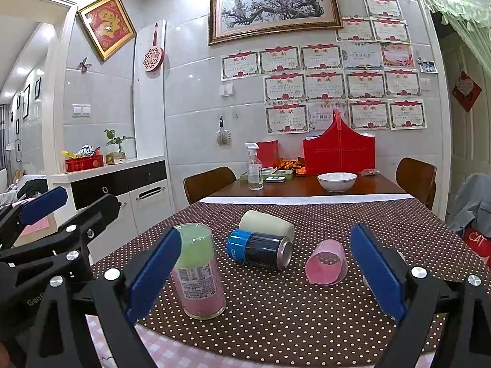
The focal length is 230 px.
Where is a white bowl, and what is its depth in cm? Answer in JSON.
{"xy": [336, 182], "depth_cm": 84.1}
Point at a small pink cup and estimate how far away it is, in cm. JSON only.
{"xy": [325, 262], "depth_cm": 33.1}
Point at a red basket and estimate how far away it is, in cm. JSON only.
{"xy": [339, 155], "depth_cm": 120.3}
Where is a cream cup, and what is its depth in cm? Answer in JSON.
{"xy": [266, 226], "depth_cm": 45.1}
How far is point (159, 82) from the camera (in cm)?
162.2
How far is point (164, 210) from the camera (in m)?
1.628
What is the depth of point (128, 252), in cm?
44.7
